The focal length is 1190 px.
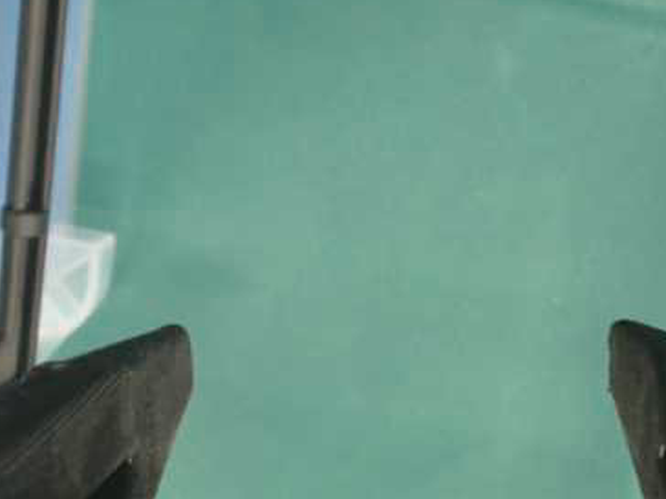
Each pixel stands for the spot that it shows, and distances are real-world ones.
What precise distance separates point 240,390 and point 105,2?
124mm

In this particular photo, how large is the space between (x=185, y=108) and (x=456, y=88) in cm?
8.0

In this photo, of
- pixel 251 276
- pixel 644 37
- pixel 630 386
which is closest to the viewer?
pixel 630 386

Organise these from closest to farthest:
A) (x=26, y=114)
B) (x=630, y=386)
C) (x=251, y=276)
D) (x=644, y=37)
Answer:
(x=630, y=386) < (x=26, y=114) < (x=644, y=37) < (x=251, y=276)

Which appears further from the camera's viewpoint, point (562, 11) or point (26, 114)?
point (562, 11)

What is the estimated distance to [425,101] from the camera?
0.346m

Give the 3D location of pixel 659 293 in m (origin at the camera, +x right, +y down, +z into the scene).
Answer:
(0.097, 0.013, 0.350)

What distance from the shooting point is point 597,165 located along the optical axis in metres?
0.343

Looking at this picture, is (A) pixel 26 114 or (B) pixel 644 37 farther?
(B) pixel 644 37

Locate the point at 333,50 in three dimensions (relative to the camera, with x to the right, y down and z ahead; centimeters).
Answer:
(0.0, -5.7, 34.6)

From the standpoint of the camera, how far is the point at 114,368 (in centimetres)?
13.2

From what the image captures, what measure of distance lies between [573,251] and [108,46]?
5.87 inches

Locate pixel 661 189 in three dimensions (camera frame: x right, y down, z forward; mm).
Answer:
(95, -18, 342)

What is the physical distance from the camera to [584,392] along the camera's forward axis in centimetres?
36.1

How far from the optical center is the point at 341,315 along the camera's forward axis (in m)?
0.366

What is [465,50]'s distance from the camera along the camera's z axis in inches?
13.41

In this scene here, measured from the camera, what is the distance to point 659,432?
0.138 meters

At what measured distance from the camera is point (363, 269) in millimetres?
362

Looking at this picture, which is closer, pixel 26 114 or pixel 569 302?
pixel 26 114

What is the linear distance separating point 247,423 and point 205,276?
0.050 m

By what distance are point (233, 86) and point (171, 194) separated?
0.038 meters

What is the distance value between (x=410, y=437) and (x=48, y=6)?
183 mm

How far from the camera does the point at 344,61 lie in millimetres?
346
